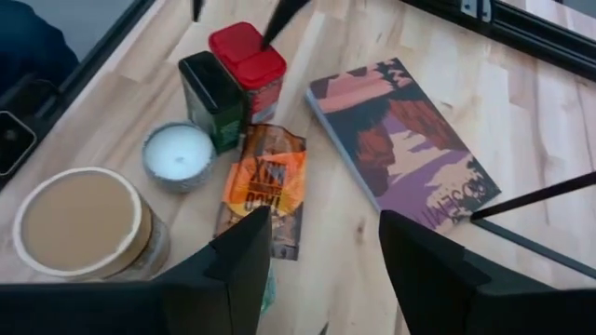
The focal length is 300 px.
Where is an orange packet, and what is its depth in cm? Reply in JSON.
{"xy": [267, 173], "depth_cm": 29.2}
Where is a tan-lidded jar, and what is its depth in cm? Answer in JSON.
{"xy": [89, 232], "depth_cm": 15.7}
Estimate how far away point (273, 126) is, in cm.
30.0
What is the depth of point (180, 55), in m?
0.342
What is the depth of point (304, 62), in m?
0.377
